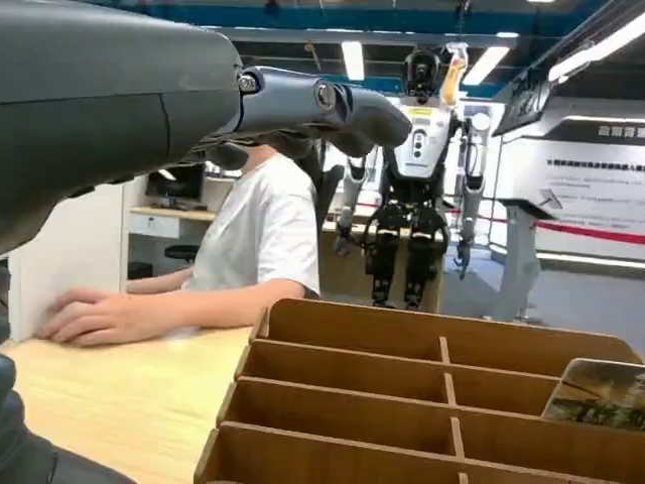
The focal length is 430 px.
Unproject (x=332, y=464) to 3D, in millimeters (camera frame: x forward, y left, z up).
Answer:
(159, -3, -82)

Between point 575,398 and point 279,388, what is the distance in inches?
4.47

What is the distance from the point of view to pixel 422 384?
193 millimetres

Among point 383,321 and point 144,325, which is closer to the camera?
point 383,321

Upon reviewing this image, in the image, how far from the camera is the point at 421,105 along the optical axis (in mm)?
1764

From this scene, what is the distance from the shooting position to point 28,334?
49.1cm

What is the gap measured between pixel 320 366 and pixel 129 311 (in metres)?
0.360

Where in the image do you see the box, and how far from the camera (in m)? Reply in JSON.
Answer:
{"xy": [432, 353], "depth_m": 0.214}

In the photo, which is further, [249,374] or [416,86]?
[416,86]

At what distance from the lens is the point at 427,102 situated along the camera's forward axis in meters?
1.773

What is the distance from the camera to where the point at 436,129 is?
175.0cm

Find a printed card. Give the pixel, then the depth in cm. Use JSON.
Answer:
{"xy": [635, 396], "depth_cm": 15.8}

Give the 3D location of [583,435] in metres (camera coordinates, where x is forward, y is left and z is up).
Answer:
(0.166, -0.098, -0.073)

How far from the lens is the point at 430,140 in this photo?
176.7 centimetres

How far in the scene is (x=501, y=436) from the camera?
0.170 m

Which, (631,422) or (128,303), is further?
(128,303)

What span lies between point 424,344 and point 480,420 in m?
0.050

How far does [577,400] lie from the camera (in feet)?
0.537

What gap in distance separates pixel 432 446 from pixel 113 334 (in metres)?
0.407
